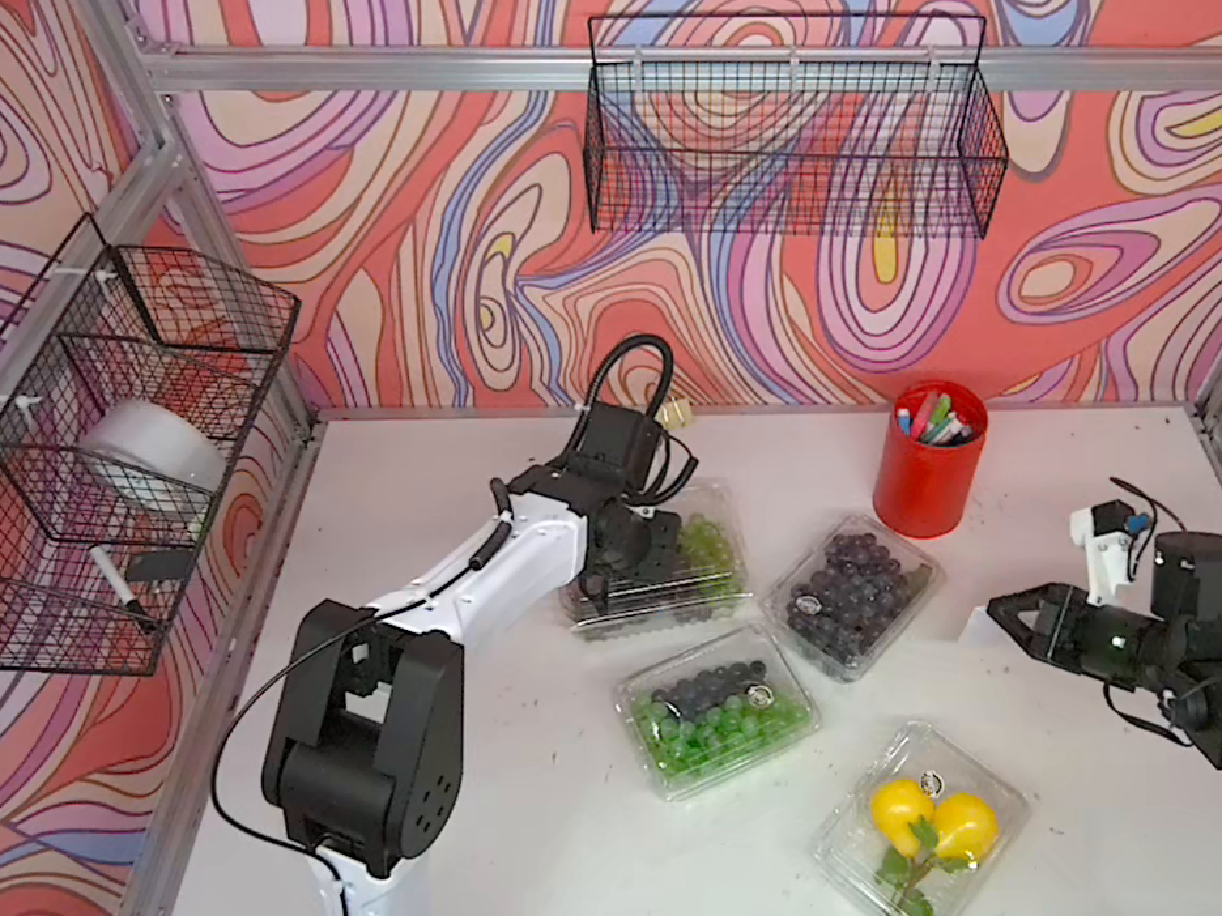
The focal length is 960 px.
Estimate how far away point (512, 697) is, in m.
0.97
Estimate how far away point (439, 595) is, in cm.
56.4
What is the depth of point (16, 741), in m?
0.77
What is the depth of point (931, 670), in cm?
99.3
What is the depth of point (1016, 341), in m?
1.19
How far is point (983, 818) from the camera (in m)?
0.84
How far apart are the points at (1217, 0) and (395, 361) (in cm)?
97.0
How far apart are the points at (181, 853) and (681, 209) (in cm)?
81.4
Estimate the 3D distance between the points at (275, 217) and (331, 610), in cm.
67.4
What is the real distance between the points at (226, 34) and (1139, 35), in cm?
86.2
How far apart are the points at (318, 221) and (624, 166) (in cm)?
34.3
